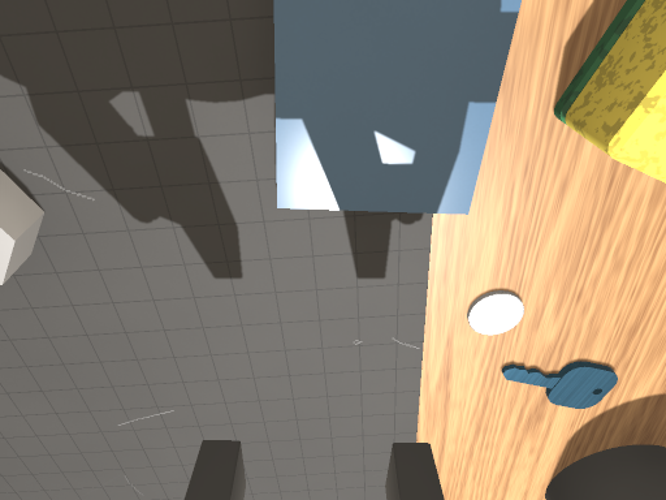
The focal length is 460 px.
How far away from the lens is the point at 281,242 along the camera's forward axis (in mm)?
152

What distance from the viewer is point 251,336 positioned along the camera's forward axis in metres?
0.175

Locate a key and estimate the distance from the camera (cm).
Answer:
(569, 383), 19.1 cm

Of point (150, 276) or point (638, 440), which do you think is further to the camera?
point (638, 440)

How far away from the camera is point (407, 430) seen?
21.1 cm

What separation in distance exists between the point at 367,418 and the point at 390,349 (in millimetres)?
44

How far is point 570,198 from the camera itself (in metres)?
0.146

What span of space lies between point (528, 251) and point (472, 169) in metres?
0.044

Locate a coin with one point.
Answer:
(496, 313)

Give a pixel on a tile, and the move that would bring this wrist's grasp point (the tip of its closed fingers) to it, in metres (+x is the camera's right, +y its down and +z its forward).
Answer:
(386, 100), offset (0.018, -0.096, -0.002)

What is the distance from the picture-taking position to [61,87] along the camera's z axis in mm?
123

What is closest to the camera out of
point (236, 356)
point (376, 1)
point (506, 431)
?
point (376, 1)

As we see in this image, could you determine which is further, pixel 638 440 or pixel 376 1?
pixel 638 440

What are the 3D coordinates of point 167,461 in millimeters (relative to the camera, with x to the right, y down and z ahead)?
(-80, 102, 219)

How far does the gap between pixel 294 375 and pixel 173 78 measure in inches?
4.76

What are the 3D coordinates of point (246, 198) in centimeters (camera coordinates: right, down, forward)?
(-2.7, -1.6, 14.3)

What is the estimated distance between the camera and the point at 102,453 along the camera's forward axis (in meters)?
0.214

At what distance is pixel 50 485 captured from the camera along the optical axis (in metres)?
0.228

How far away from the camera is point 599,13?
0.116 m

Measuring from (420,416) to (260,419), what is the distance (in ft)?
0.235
